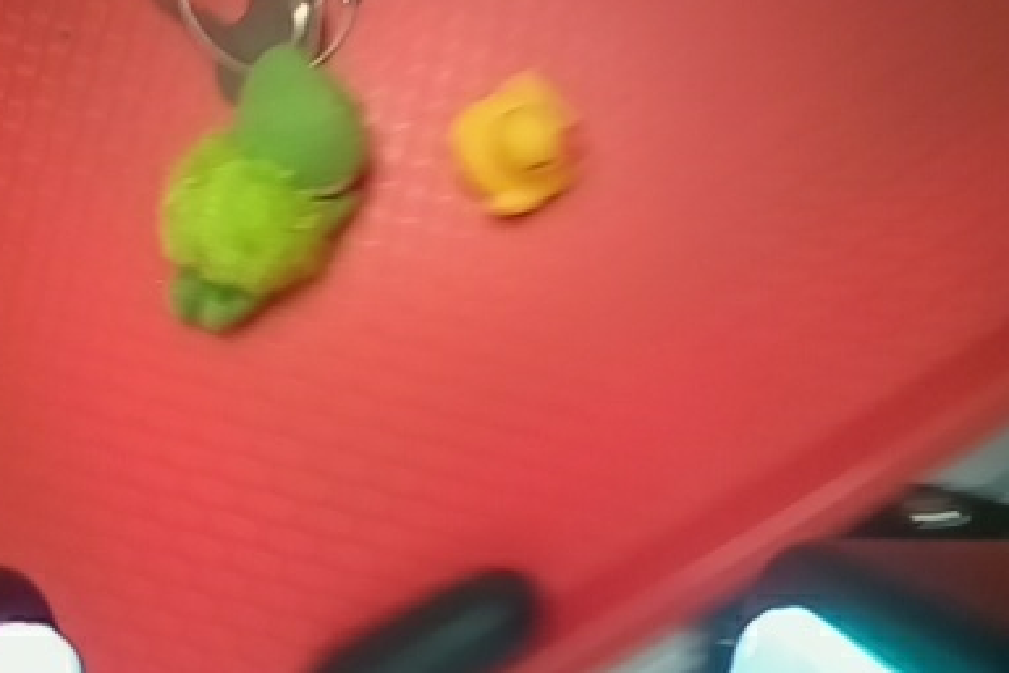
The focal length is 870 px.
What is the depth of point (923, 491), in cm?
22.6
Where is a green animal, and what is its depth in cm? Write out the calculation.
Pixel: (260, 197)
Opposite edges: (176, 313), (345, 92)
Size in pixels = sqrt((345 - 176)^2 + (313 - 92)^2) = 278 px
Actual size: about 7.3 cm
Depth = focal length * actual size / size in pixels = 870 * 7.3 / 278 = 22.8 cm
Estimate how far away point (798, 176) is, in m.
0.233
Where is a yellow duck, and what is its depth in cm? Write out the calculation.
Pixel: (512, 137)
Opposite edges: (466, 181), (569, 113)
Size in pixels = sqrt((569 - 466)^2 + (181 - 113)^2) = 123 px
Actual size: about 3.1 cm
Depth = focal length * actual size / size in pixels = 870 * 3.1 / 123 = 21.9 cm
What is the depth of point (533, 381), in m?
0.239
